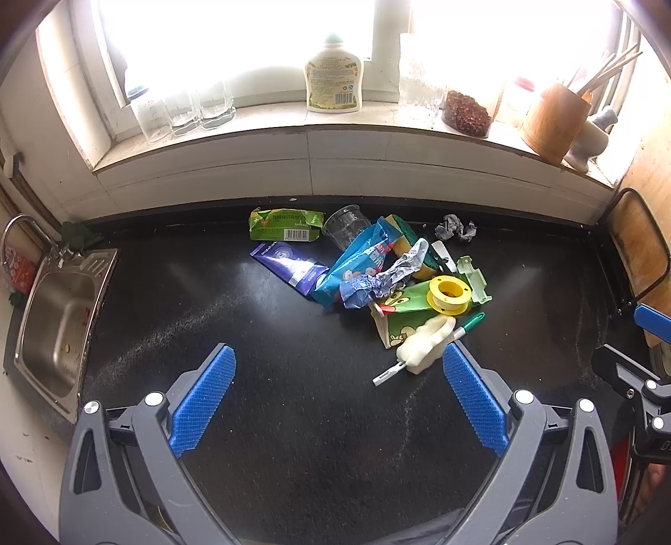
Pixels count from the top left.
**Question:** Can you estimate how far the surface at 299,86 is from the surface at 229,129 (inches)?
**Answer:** 5.0 inches

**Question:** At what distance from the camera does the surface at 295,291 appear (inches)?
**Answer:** 14.4 inches

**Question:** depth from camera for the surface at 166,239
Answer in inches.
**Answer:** 16.6 inches

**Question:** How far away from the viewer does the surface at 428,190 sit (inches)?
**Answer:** 15.3 inches

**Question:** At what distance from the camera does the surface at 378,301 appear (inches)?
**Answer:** 12.4 inches

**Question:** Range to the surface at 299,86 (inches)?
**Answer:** 12.4 inches

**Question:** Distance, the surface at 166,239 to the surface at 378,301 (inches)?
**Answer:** 16.2 inches

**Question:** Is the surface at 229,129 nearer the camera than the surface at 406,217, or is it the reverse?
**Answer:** the surface at 229,129

